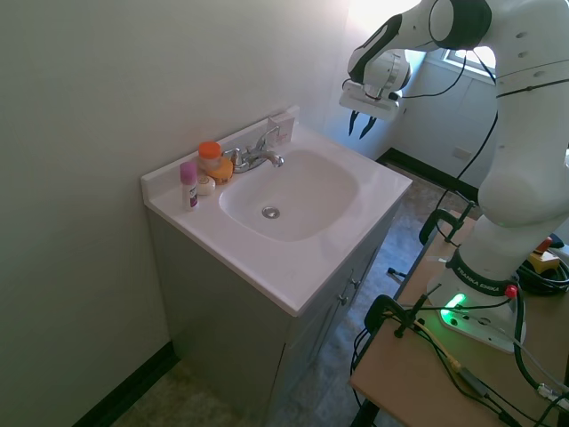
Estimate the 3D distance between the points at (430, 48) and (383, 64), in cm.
17.1
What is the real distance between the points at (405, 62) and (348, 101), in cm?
23.7
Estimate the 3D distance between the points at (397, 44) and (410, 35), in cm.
4.0
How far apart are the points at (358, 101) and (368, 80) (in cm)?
17.6
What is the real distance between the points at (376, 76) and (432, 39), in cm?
21.3
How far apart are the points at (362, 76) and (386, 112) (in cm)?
22.7
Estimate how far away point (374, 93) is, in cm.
110.6
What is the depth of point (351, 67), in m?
0.980
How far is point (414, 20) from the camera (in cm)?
77.6
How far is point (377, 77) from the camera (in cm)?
97.7
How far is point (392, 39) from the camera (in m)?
0.826
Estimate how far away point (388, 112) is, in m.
1.159
